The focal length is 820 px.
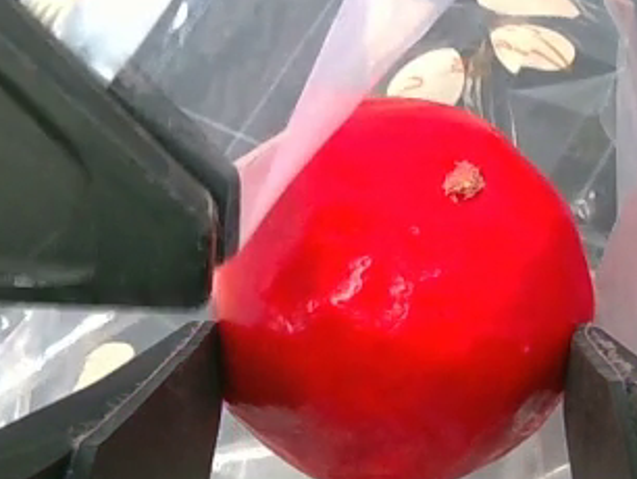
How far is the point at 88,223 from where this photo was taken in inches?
3.59

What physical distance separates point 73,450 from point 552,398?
0.084m

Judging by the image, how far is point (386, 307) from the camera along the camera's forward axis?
12.3 cm

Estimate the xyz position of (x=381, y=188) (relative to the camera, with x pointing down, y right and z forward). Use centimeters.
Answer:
(-0.8, 1.0, 12.9)

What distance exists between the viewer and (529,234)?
131mm

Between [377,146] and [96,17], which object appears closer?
[96,17]

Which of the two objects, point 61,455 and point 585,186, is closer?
point 61,455

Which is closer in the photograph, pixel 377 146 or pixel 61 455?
pixel 61 455

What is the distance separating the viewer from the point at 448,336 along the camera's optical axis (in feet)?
0.405

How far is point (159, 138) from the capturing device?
9.1cm

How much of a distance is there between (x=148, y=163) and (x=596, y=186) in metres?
0.276

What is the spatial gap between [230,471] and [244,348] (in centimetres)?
25.4

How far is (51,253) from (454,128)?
0.072m

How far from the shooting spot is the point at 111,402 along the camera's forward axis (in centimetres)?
10.6

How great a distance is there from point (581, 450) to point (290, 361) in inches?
2.04

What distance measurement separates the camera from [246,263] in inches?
5.34

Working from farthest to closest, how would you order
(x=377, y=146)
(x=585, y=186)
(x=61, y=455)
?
(x=585, y=186)
(x=377, y=146)
(x=61, y=455)

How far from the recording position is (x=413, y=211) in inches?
5.01

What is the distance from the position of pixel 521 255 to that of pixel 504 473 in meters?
0.196

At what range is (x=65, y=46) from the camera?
0.282ft

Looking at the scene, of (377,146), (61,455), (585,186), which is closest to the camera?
(61,455)

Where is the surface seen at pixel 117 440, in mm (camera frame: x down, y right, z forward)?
(23, -23, 97)

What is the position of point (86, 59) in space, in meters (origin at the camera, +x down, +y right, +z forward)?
(-0.019, -0.024, 0.087)
